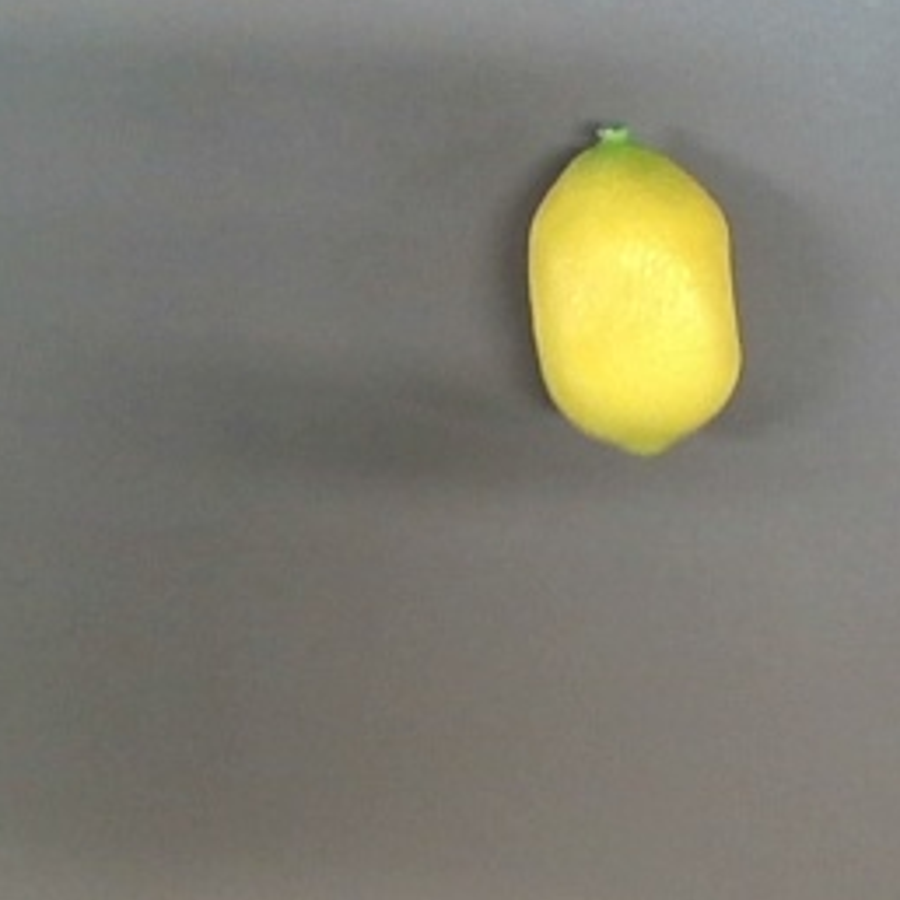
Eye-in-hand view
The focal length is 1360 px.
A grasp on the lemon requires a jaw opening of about 0.054 m.
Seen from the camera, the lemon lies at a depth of 0.366 m.
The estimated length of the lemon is 0.093 m.
